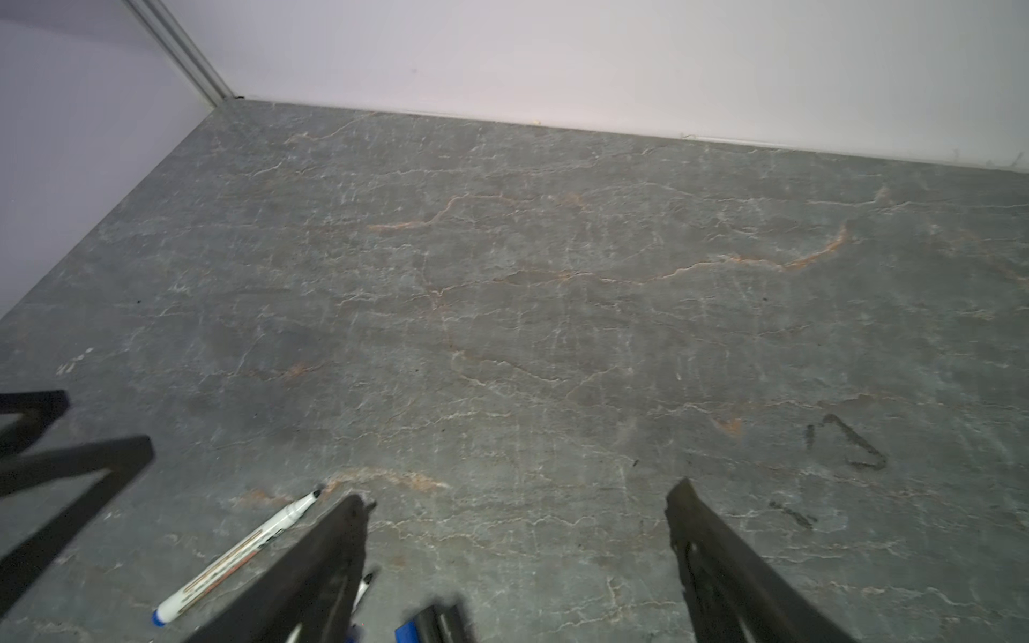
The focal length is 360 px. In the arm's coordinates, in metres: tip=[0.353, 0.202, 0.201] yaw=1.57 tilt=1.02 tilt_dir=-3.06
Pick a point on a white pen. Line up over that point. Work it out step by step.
White pen: pixel (230, 561)
Spot straight below the gripper: (556, 532)
Gap right in the image ≈ -0.246 m
Gap up in the image ≈ -0.015 m
Image right, in the arm's axes = (cos(yaw), sin(yaw)) = (cos(1.57), sin(1.57)) = (0.001, 1.000)
Image up, in the arm's axes = (-sin(yaw), cos(yaw)) = (-1.000, 0.001)
Move = gap right * image right + gap up * image up = -0.246 * (0.001, 1.000) + (-0.015) * (-1.000, 0.001) = (0.015, -0.246) m
Goal = tip + move = (0.353, 0.202) + (0.015, -0.246) = (0.368, -0.044) m
Distance to move = sqrt(0.015^2 + (-0.246)^2) = 0.246 m
Lined up before moving (within 0.02 m)? 0.246 >= 0.02, so no
